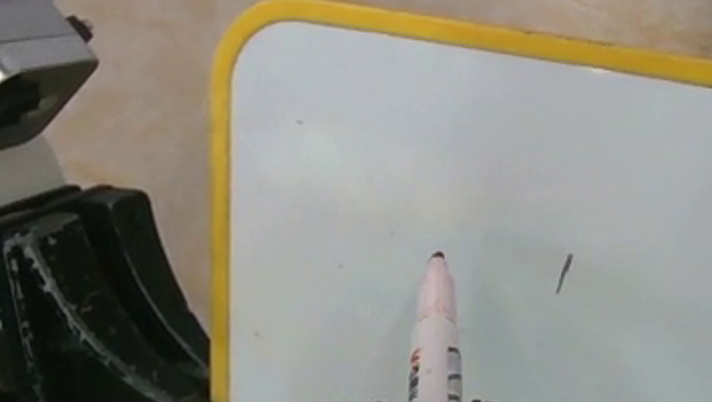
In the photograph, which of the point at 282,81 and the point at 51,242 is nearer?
the point at 282,81

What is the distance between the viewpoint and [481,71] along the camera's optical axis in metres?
0.21

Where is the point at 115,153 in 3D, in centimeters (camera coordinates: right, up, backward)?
(-14.7, 2.7, -57.1)

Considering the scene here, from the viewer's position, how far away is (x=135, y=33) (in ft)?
2.10

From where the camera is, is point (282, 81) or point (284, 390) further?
point (284, 390)

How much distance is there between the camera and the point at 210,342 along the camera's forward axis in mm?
270

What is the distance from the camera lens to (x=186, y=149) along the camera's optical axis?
562 mm

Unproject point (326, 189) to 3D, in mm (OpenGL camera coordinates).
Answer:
(-7, 2, -242)

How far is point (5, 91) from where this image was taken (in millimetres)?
247

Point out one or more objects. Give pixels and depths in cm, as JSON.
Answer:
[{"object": "slim white marker pen", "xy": [433, 342], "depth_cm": 16.4}]

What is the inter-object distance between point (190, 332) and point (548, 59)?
15.2 cm

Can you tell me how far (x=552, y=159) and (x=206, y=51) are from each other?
43.7 cm

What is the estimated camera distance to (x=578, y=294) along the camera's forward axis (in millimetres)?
217

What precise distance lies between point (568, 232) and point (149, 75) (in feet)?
1.47

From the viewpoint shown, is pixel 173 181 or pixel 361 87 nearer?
pixel 361 87

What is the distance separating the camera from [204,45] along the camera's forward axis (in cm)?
61.8

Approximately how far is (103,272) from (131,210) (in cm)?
2.2

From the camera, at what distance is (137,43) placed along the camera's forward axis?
2.071ft
